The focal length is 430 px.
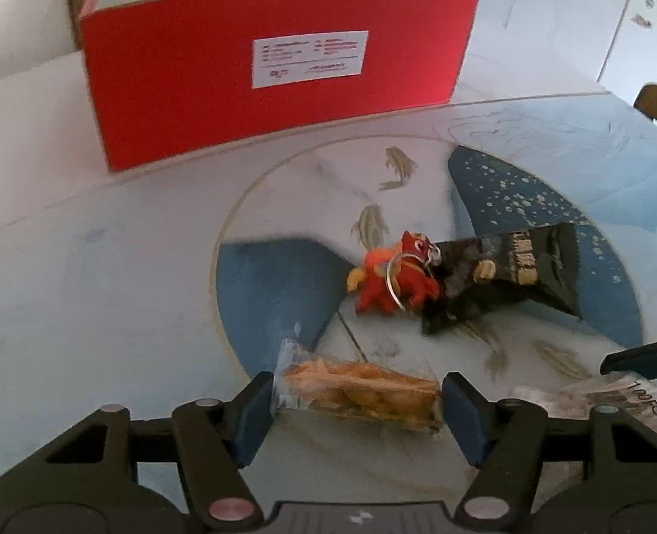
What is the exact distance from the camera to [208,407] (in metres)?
0.101

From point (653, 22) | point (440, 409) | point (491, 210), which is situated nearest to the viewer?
point (440, 409)

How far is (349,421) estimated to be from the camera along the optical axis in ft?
0.530

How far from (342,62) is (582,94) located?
34.2 centimetres

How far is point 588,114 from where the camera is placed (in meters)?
0.390

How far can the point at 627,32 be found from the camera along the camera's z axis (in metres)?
1.434

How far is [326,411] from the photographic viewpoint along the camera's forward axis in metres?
0.140

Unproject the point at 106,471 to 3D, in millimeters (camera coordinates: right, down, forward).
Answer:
(-41, 36, 65)

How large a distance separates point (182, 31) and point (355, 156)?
137mm

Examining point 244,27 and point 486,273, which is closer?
point 486,273

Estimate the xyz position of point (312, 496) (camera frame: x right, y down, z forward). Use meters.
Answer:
(-0.007, 0.082, 0.141)

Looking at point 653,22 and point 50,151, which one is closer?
point 50,151

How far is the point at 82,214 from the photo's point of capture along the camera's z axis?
0.750ft

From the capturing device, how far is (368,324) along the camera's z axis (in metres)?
0.193

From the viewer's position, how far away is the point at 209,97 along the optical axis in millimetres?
248

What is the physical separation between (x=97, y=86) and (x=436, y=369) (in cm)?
23.2

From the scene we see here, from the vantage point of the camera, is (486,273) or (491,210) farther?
(491,210)

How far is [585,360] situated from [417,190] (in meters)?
0.141

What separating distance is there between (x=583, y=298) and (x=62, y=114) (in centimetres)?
41.4

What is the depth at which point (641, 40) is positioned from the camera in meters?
1.390

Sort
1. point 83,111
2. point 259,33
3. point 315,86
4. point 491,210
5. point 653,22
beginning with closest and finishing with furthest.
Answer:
1. point 259,33
2. point 491,210
3. point 315,86
4. point 83,111
5. point 653,22

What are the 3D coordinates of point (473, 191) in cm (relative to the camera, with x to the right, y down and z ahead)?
(9.3, -5.0, 26.8)

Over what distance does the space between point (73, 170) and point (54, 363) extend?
15.1 cm
